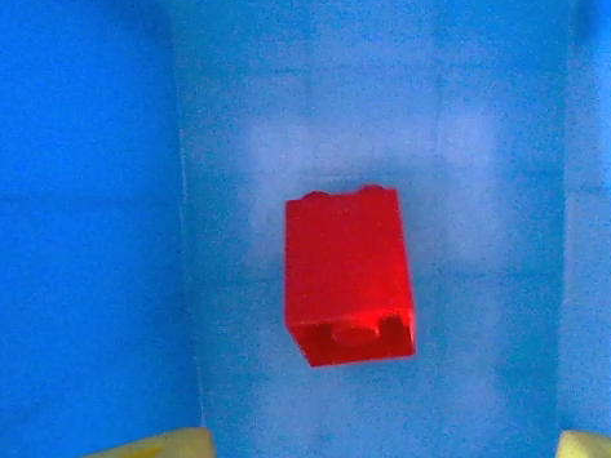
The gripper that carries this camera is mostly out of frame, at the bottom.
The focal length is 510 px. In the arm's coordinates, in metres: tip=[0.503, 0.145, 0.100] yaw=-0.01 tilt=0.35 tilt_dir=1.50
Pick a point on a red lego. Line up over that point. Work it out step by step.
Red lego: pixel (349, 301)
Where the gripper would land: (381, 371)
Offset right in the picture ≈ -0.009 m
Offset up in the picture ≈ 0.022 m
Picture right, in the arm's axes = (cos(yaw), sin(yaw)) = (cos(-0.01), sin(-0.01)) = (1.000, -0.010)
Picture up, in the arm's axes = (-sin(yaw), cos(yaw)) = (0.010, 1.000)
Move = offset right · picture right + offset up · picture up = -0.009 · (1.000, -0.010) + 0.022 · (0.010, 1.000) = (-0.009, 0.022) m
New position = tip + move = (0.503, 0.145) + (-0.009, 0.022) = (0.494, 0.167) m
Length of the move = √((-0.009)² + 0.022²) = 0.024 m
Lined up before the move (within 0.02 m)? 0.024 ≥ 0.02, so no
